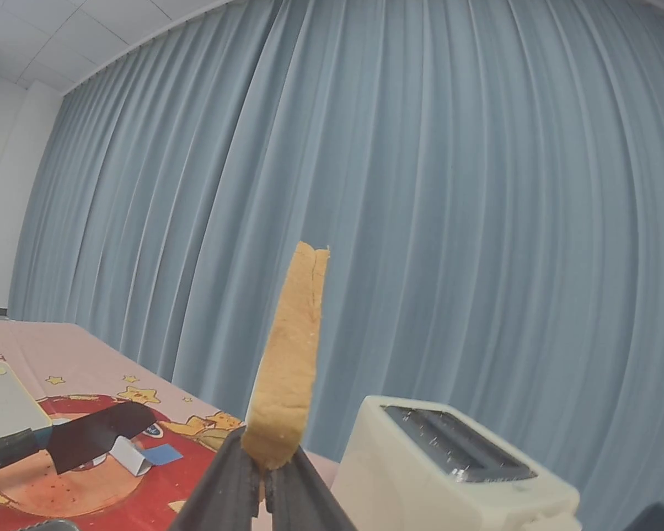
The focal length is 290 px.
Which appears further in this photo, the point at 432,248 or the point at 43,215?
the point at 43,215

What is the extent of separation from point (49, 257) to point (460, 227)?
2.766 m

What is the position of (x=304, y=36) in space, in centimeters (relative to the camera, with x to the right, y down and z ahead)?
(-7.9, -112.1, 119.4)

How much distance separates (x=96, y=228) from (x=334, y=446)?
1.856m

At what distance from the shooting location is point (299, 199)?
1060mm

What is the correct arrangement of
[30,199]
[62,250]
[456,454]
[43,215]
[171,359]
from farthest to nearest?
[30,199], [43,215], [62,250], [171,359], [456,454]

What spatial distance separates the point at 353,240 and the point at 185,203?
817 mm

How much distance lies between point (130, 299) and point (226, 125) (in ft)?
3.330

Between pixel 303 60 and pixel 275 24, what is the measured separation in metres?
0.403

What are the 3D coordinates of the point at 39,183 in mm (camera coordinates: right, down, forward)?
(-2998, -958, 1981)

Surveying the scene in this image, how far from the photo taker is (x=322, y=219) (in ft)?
3.354

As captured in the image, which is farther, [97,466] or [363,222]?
[363,222]

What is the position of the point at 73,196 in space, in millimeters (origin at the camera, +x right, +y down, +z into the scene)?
(-1981, -594, 1637)

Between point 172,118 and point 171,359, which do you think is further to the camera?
point 172,118

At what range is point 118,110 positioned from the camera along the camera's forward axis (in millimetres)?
1655

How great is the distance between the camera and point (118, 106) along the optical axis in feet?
5.481

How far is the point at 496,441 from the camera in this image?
24.6cm

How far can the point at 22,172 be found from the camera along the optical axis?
76.92 inches

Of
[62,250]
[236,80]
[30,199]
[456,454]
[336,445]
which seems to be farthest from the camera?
[30,199]

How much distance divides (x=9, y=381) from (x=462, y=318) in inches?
42.49

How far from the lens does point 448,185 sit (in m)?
0.930

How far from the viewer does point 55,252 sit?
62.90 inches

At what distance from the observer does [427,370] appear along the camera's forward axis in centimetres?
85.6
